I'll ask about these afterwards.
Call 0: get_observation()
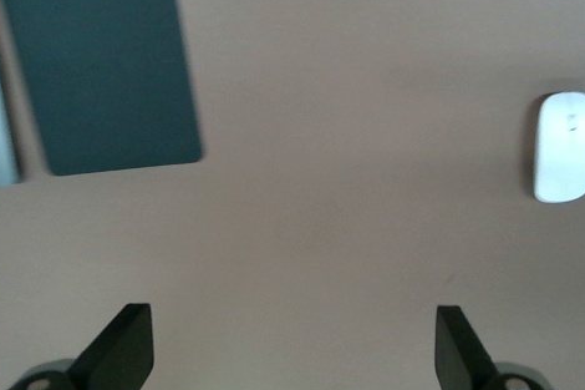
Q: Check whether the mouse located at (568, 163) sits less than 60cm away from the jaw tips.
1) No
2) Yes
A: 2) Yes
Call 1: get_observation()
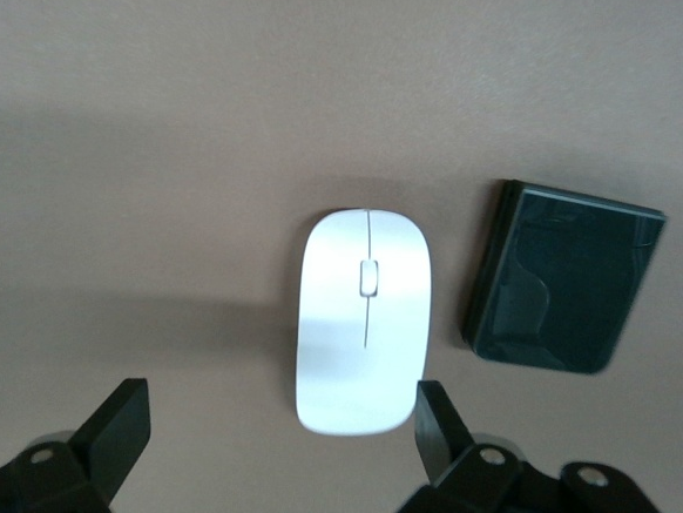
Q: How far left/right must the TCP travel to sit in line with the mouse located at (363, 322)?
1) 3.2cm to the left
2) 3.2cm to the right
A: 2) 3.2cm to the right
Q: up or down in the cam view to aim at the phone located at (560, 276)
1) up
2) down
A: 1) up
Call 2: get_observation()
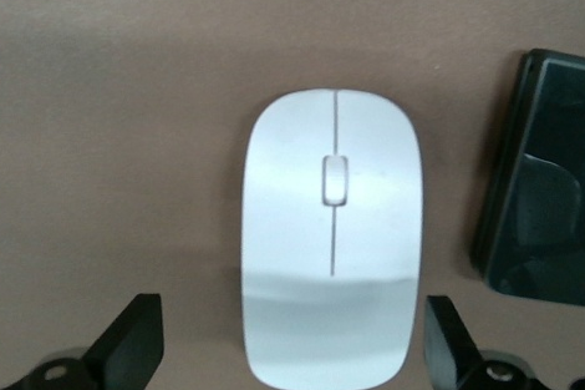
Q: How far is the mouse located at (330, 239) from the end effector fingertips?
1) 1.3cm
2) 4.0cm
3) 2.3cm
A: 2) 4.0cm
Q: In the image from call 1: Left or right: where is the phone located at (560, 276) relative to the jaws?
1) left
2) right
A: 2) right
